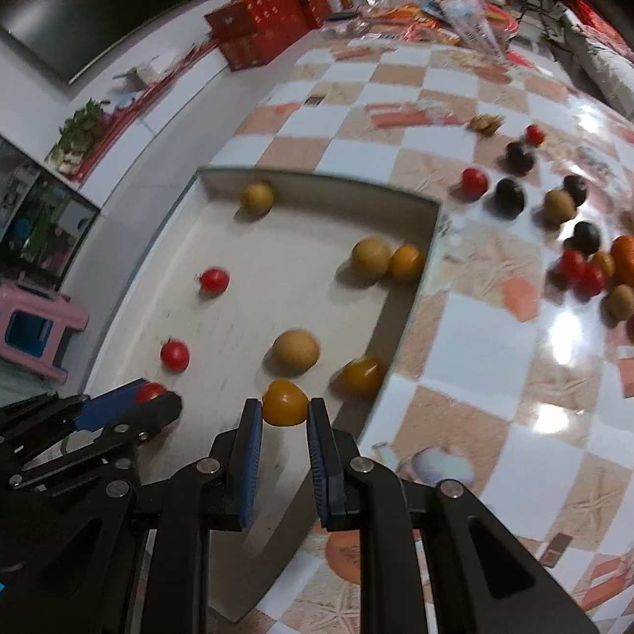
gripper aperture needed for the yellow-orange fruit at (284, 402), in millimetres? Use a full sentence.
To grasp the yellow-orange fruit at (284, 402), the gripper must open about 18 mm.
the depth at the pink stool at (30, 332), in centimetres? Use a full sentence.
The pink stool at (30, 332) appears at a camera distance of 106.0 cm.
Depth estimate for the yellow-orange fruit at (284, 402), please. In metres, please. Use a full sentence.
The camera is separated from the yellow-orange fruit at (284, 402) by 0.117 m.
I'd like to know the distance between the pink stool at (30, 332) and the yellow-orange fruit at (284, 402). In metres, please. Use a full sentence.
The pink stool at (30, 332) and the yellow-orange fruit at (284, 402) are 1.529 m apart.
